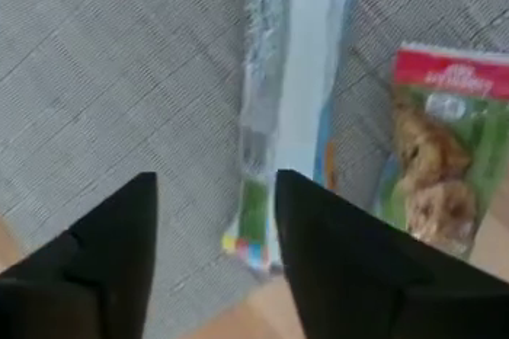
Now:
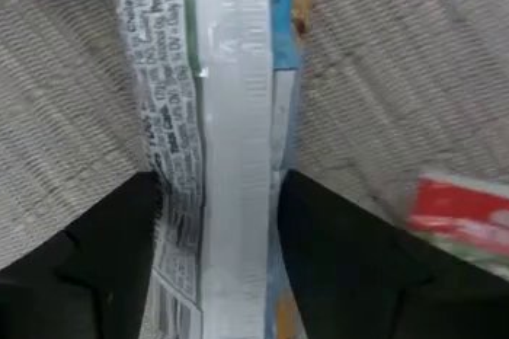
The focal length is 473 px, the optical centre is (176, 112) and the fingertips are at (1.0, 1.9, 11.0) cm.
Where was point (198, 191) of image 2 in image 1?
[278, 55]
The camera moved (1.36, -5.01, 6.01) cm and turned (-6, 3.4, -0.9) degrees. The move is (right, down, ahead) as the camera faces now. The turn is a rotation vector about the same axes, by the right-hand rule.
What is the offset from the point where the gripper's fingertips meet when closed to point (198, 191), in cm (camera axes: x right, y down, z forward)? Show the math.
Same point in image 1: (278, 55)
Lens distortion: small
Without the rotation = (278, 55) rotated by (6, -3.4, 0.9) degrees = (252, 6)
Shift in y = 6 - 191 = -185 px
Pixels from centre = 6 - 112 = -106 px
Depth = (focal length * move down - pixels from centre * move ahead) / shift = (473 * (-5.01) - (-106) * 6.01) / (-185) = (-2369.73 - (-637.06)) / (-185) = -1732.67 / (-185) = 9.4 cm
Right of the camera = (x - centre x) * depth / focal length = (198 - 176) * 9.4 / 473 = 0.4 cm
Down from the camera = (y - centre y) * depth / focal length = (191 - 112) * 9.4 / 473 = 1.6 cm
From the fingertips = (right, down, depth) - fingertips = (0.4, 1.6, 9.4) - (1.0, 1.9, 11.0) = (-0.6, -0.3, -1.6) cm
Between the fingers? yes
